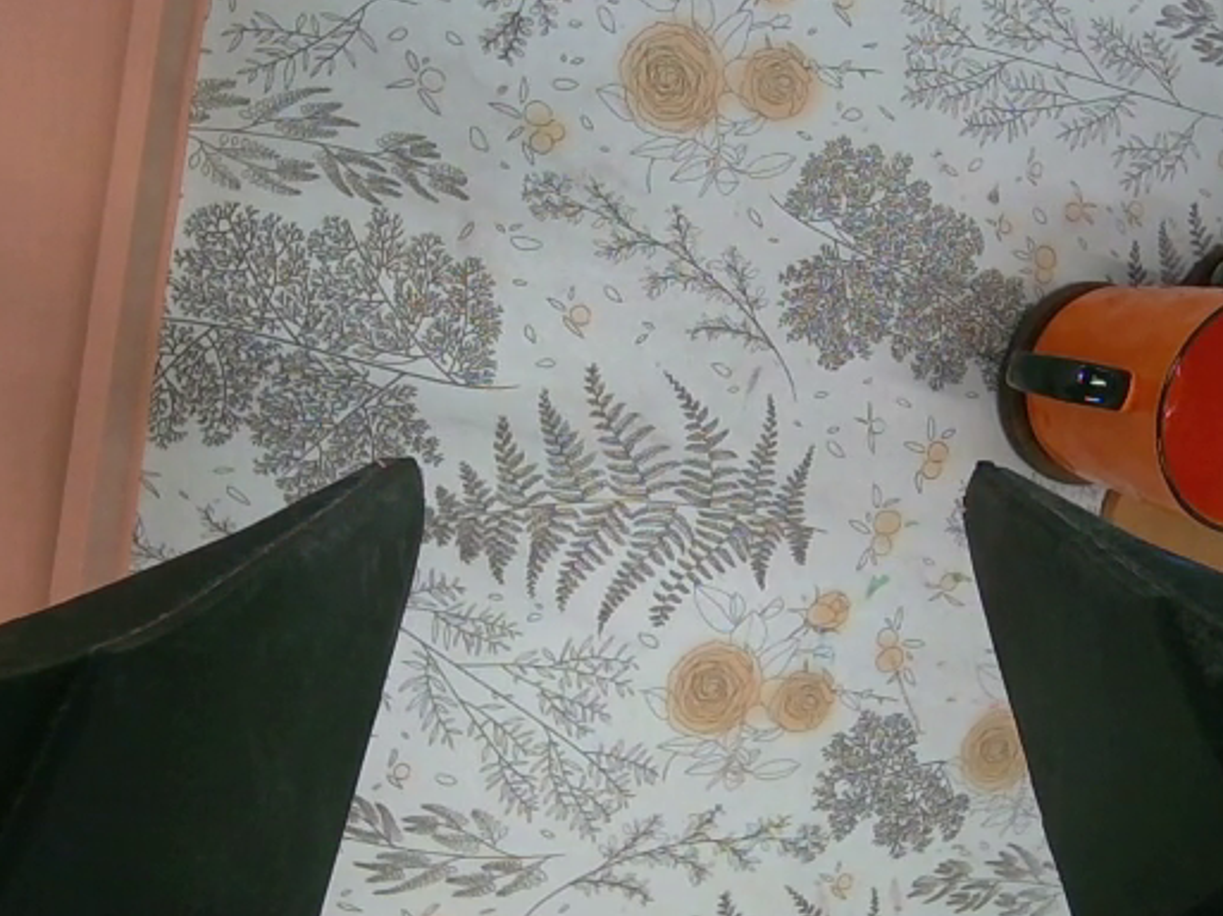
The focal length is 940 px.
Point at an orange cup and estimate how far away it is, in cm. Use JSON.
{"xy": [1202, 401], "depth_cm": 39.7}
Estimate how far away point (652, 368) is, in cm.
35.2
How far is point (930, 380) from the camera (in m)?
0.390
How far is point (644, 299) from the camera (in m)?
0.348
